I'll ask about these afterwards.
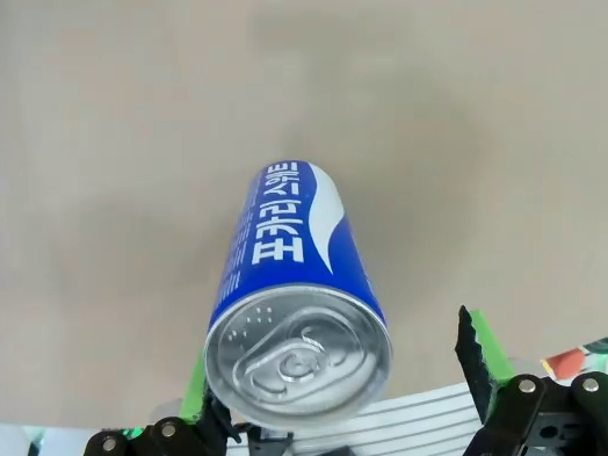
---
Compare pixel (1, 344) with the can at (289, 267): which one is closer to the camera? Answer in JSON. {"result": "can at (289, 267)"}
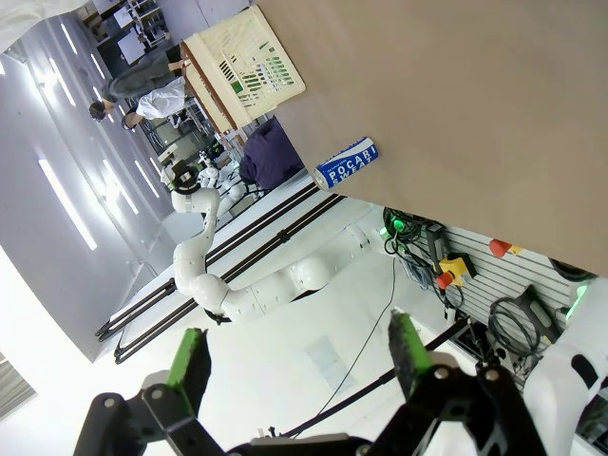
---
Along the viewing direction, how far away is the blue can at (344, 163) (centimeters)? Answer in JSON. {"result_cm": 66.0}
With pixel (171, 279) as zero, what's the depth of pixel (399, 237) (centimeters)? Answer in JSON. {"result_cm": -66.8}
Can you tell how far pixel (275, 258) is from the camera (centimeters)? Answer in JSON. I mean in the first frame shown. {"result_cm": 11.8}
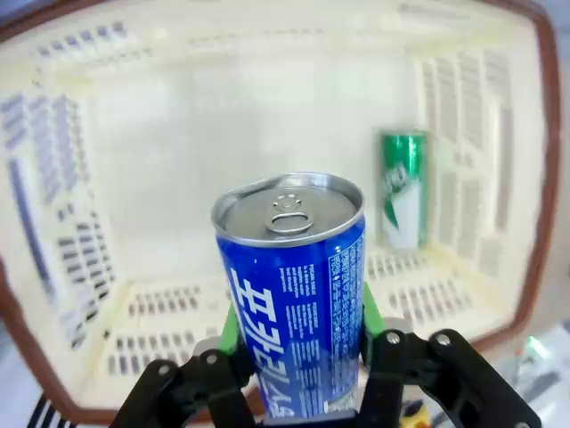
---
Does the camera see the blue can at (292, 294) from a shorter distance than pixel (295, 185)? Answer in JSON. {"result": true}
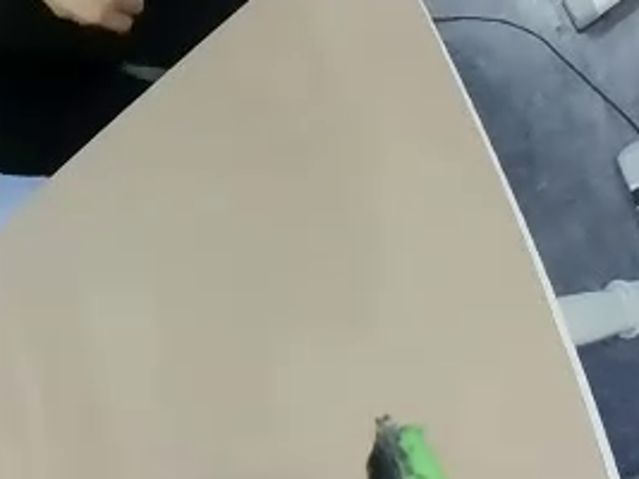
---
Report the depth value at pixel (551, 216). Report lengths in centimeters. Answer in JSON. {"result_cm": 153.2}
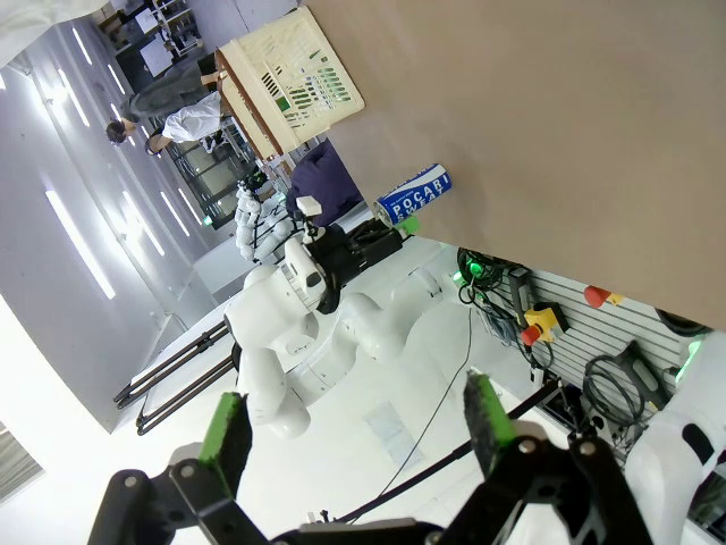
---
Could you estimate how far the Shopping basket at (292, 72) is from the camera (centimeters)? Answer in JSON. {"result_cm": 72.1}
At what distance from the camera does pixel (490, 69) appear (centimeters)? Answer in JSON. {"result_cm": 41.5}
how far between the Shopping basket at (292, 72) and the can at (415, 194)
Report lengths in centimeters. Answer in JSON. {"result_cm": 35.6}
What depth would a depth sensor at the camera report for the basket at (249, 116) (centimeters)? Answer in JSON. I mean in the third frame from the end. {"result_cm": 32.2}
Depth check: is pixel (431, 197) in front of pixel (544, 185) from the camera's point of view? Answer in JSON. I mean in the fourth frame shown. {"result": true}
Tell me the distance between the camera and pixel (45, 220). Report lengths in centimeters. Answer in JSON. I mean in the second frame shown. {"result_cm": 240.9}
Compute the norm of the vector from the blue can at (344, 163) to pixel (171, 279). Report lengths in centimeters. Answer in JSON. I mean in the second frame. {"result_cm": 135.7}
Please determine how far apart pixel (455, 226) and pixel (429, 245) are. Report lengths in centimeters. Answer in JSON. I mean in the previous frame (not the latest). {"result_cm": 2.3}
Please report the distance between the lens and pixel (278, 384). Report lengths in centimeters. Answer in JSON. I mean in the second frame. {"result_cm": 138.7}
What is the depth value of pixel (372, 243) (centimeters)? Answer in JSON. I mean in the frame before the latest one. {"result_cm": 59.4}
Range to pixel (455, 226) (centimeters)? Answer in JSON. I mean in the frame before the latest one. {"result_cm": 55.5}
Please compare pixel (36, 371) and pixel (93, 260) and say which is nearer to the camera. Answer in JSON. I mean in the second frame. {"result": "pixel (36, 371)"}
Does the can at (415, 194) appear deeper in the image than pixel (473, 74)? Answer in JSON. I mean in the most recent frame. {"result": true}
